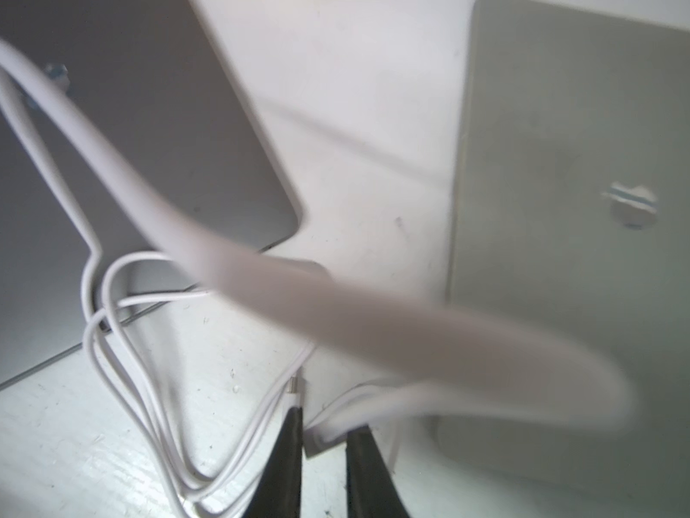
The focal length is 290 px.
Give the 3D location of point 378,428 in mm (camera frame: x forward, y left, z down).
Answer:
(162, -18, 86)

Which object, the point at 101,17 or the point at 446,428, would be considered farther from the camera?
the point at 101,17

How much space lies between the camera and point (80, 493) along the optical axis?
13.4cm

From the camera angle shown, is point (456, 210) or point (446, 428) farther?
point (456, 210)

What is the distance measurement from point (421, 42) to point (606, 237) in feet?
0.596

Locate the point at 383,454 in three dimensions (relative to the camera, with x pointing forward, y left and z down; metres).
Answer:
(0.159, -0.020, 0.098)

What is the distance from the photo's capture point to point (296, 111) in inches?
7.93

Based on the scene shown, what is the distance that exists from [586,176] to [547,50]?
0.099 meters

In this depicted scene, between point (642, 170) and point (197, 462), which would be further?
point (642, 170)

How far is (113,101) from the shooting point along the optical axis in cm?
17.4

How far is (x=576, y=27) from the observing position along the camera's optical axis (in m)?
0.240

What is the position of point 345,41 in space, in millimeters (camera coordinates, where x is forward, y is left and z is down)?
(223, 1, -156)

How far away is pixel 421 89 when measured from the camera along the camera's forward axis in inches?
8.69

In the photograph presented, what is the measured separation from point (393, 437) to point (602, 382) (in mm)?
119

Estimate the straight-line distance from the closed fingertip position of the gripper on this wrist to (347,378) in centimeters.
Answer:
7.2

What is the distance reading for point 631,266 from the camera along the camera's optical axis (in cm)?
19.3

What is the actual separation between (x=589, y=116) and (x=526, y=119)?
4.6 cm

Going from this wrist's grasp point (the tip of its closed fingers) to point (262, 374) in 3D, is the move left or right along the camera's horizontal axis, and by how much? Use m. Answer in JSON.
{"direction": "left", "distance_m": 0.039}

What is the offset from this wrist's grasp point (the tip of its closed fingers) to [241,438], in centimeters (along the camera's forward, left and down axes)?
(5.5, 4.8, 3.9)

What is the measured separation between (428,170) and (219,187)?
0.138m

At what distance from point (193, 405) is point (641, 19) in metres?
0.439

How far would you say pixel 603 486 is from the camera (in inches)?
6.43

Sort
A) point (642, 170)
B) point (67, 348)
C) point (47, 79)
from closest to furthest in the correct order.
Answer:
point (67, 348) → point (47, 79) → point (642, 170)

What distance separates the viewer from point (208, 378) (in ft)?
0.505

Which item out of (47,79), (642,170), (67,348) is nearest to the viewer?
(67,348)

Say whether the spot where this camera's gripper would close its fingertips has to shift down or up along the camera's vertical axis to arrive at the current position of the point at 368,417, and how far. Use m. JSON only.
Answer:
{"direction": "down", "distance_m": 0.030}

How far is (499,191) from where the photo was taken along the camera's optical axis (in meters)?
0.195
